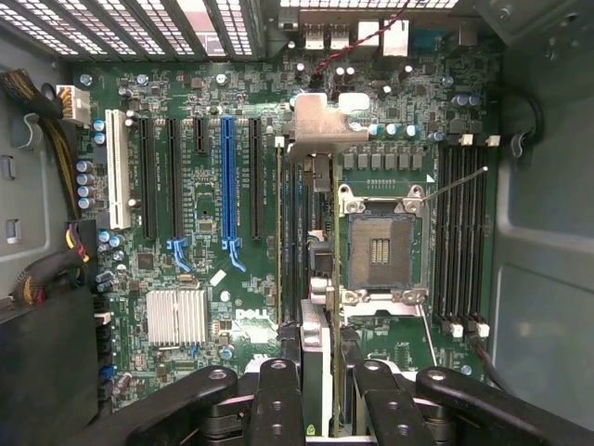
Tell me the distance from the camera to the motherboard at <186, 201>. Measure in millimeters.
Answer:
280 millimetres
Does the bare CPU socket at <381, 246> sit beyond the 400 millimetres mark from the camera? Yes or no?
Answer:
No
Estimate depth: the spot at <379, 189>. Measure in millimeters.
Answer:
282 millimetres
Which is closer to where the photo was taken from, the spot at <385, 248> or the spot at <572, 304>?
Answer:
The spot at <572, 304>
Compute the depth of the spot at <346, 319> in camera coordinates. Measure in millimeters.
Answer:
284 millimetres
